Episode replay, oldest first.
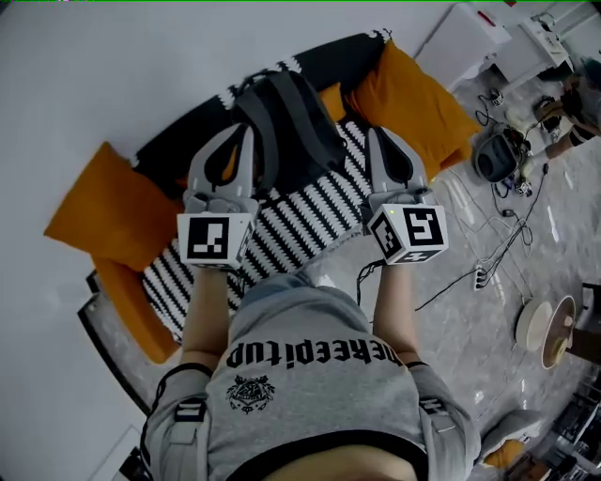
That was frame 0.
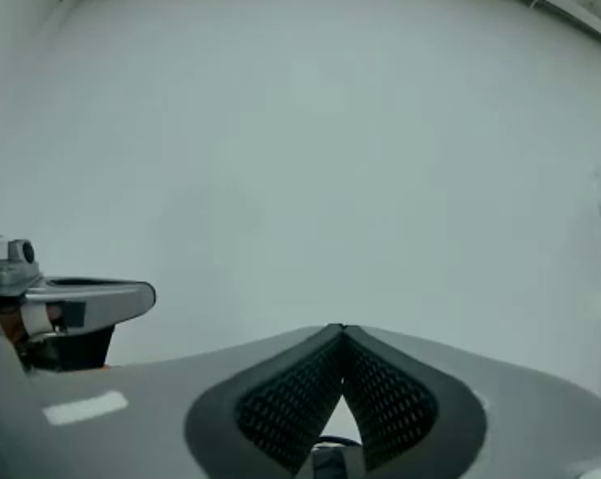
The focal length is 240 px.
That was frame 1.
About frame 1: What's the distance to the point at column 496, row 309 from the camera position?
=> about 52.9 centimeters
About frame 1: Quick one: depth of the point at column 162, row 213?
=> about 64.0 centimeters
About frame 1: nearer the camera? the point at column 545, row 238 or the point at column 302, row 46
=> the point at column 545, row 238
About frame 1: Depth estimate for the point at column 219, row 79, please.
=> about 70.2 centimeters
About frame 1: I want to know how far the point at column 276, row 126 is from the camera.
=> about 65.6 centimeters
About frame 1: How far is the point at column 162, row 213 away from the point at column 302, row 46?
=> about 70.4 centimeters
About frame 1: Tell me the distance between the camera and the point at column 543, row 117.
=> about 60.1 centimeters
